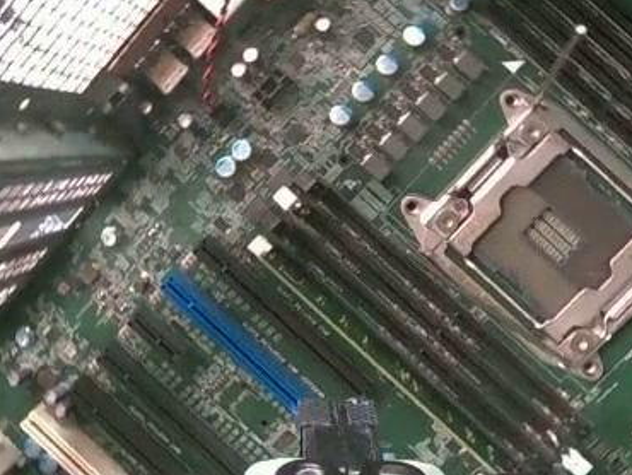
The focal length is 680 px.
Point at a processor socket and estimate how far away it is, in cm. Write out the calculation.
Location: (549, 229)
Endpoints: (491, 307), (619, 160)
Size in pixels = √((619 - 491)² + (307 - 160)²) = 195 px
True size ≈ 7.5 cm
Depth = focal length · true size / size in pixels = 680 · 7.5 / 195 = 26.2 cm
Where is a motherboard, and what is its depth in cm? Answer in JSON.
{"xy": [470, 195], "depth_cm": 26.0}
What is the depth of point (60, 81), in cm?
21.7
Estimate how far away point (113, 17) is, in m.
0.21
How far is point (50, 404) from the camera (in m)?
0.28
